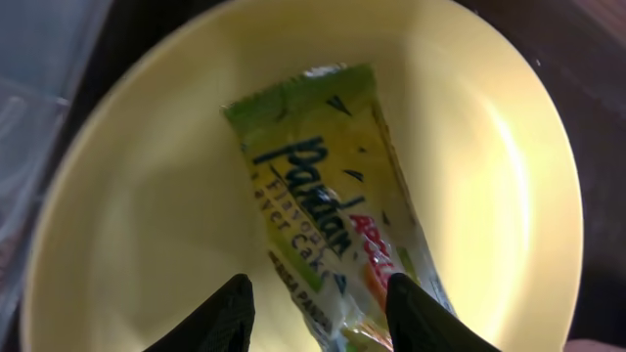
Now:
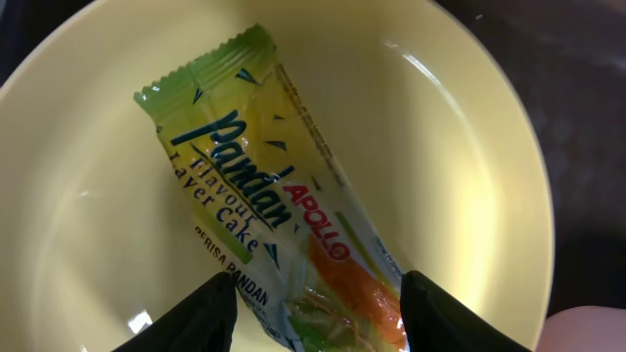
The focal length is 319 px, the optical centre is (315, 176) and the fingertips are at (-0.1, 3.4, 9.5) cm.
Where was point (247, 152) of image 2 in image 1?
[324, 178]
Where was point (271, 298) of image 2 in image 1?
[335, 328]
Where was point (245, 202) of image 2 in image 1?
[318, 230]
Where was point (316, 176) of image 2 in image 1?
[386, 210]
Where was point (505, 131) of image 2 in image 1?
[548, 174]
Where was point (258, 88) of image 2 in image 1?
[348, 118]
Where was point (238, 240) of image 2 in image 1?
[311, 268]
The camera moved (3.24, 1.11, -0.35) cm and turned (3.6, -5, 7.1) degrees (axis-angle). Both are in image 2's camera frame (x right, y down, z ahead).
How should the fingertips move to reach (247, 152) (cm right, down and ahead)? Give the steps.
In image 1: (324, 178)
Lens distortion: small
Without the rotation = (324, 178) rotated by (-3.6, 5, -7.1) degrees = (353, 195)
Shift in x = 353 - 247 = 106 px
Pixels from centre = 353 - 315 = 38 px
Depth = (focal length × move right - pixels from centre × move ahead) / shift = (319 × 3.24 - 38 × (-0.35)) / 106 = (1033.56 - (-13.3)) / 106 = 1046.86 / 106 = 9.9 cm
Right of the camera = (x - centre x) × depth / focal length = (247 - 315) × 9.9 / 319 = -2.1 cm
Down from the camera = (y - centre y) × depth / focal length = (152 - 176) × 9.9 / 319 = -0.7 cm
Offset = (right, down, depth) - fingertips = (-2.1, -0.7, 9.9) - (-0.1, 3.4, 9.5) = (-2.0, -4.1, 0.4) cm
Would the fingertips close on that exact spot? no
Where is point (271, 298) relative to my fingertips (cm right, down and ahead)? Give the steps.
In image 1: (335, 328)
Lens distortion: small
Without the rotation = (335, 328) rotated by (-3.6, 5, -7.1) degrees = (385, 350)
Shift in x = 385 - 271 = 114 px
Pixels from centre = 385 - 315 = 70 px
Depth = (focal length × move right - pixels from centre × move ahead) / shift = (319 × 3.24 - 70 × (-0.35)) / 114 = (1033.56 - (-24.5)) / 114 = 1058.06 / 114 = 9.3 cm
Right of the camera = (x - centre x) × depth / focal length = (271 - 315) × 9.3 / 319 = -1.3 cm
Down from the camera = (y - centre y) × depth / focal length = (298 - 176) × 9.3 / 319 = 3.6 cm
Offset = (right, down, depth) - fingertips = (-1.3, 3.6, 9.3) - (-0.1, 3.4, 9.5) = (-1.2, 0.2, -0.2) cm
Would the fingertips close on that exact spot? yes
